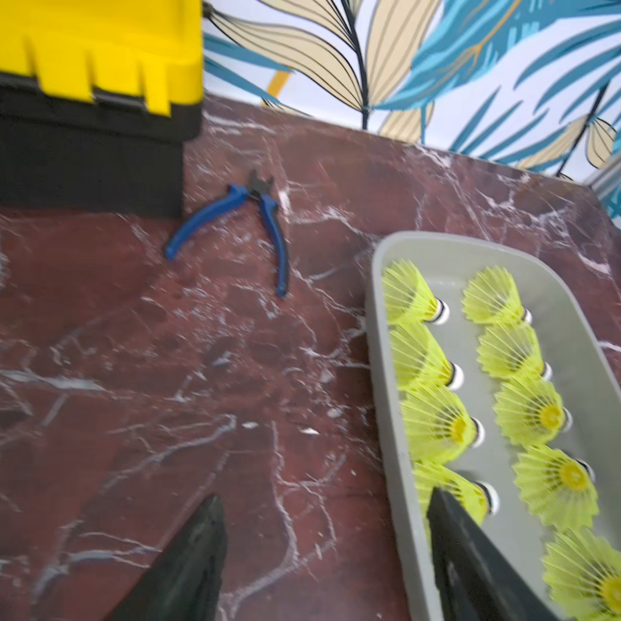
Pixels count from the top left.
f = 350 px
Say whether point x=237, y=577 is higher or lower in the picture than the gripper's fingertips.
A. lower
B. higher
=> A.
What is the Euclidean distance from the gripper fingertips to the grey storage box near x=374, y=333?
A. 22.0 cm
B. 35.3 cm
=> A.
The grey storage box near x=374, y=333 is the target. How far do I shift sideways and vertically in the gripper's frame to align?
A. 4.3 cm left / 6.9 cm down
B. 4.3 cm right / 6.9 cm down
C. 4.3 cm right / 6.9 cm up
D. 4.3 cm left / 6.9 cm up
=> B.
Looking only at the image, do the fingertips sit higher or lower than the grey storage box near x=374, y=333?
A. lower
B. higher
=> A.
